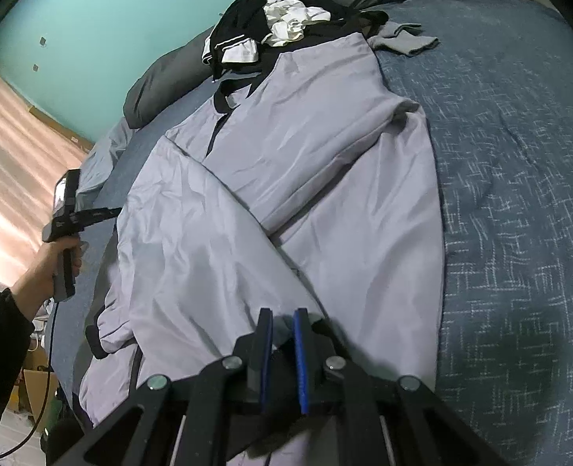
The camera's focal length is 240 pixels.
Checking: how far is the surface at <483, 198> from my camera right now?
roughly 4.7 in
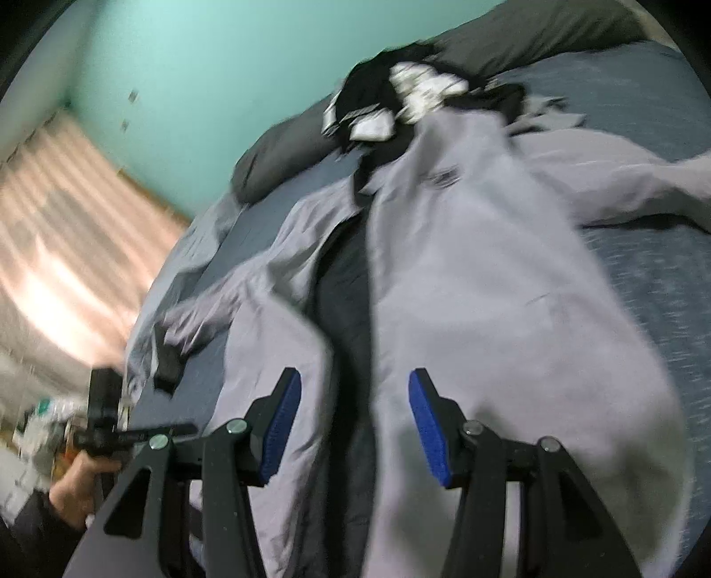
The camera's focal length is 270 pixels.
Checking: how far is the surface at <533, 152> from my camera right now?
roughly 9.3 in
